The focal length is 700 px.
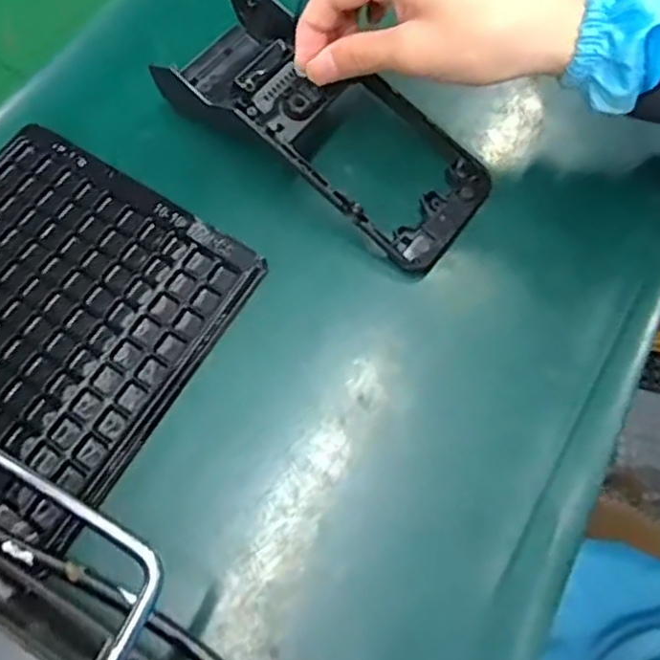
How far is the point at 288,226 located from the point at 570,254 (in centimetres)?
14.3

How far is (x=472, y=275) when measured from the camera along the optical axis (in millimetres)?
357

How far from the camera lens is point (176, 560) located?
309 millimetres

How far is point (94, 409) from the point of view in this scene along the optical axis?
32.1 cm

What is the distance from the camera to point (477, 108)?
0.384m

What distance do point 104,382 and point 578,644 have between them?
37.0cm

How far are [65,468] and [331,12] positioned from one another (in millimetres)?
236

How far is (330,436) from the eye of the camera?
0.341 metres

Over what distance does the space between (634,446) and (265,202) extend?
69.4cm

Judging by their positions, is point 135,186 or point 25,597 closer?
point 25,597

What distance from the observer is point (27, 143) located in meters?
0.357

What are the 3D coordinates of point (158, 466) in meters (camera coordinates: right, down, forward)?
(-0.076, 0.054, 0.318)

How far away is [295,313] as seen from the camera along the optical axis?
0.349m

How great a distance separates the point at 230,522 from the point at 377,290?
125 millimetres

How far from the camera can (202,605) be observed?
307mm

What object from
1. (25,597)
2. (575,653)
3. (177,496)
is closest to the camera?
(25,597)

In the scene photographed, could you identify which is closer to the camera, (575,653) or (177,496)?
(177,496)

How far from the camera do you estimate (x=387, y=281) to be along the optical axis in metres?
0.356

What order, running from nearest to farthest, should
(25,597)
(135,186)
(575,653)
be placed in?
(25,597)
(135,186)
(575,653)

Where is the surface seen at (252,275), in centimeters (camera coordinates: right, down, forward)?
(-4.0, -3.0, 34.4)

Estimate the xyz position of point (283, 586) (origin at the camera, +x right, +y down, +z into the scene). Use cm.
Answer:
(-2.2, 9.9, 31.7)

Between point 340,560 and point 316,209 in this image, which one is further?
point 316,209

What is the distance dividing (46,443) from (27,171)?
144 millimetres
